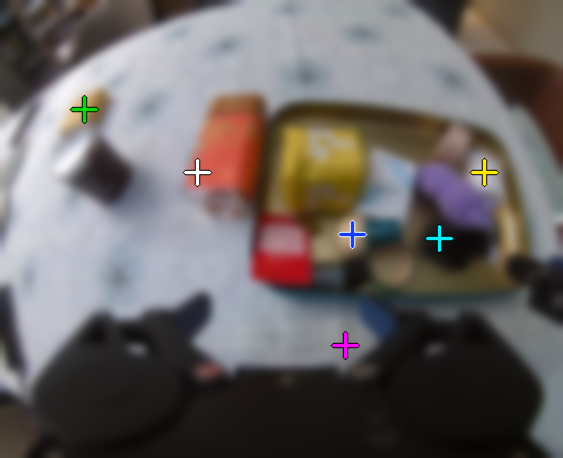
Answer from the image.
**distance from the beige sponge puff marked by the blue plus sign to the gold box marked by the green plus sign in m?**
around 0.494 metres

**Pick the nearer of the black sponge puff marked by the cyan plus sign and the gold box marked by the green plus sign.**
the black sponge puff

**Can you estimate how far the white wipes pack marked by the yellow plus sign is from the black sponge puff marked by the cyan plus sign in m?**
around 0.115 metres

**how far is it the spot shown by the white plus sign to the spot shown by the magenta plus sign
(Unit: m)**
around 0.209 metres

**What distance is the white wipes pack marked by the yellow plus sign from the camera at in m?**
around 0.239 metres

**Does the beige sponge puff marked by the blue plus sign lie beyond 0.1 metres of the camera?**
yes

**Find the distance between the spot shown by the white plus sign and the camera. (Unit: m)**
around 0.224 metres

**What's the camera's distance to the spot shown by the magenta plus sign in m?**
around 0.227 metres

